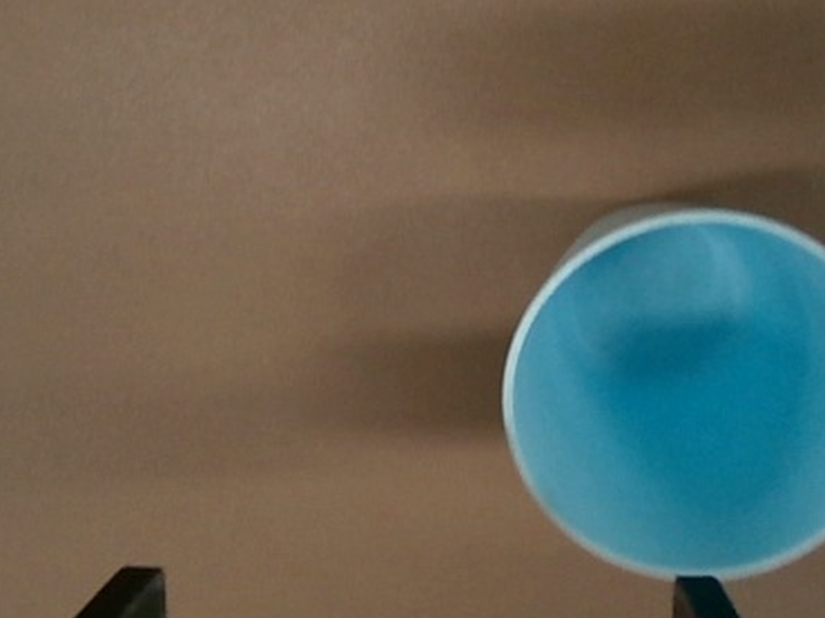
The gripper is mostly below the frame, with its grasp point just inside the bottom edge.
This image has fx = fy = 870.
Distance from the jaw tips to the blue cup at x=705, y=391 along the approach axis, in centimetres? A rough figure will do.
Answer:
around 8 cm
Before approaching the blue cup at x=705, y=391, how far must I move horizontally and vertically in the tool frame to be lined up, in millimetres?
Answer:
right: 75 mm, up: 26 mm
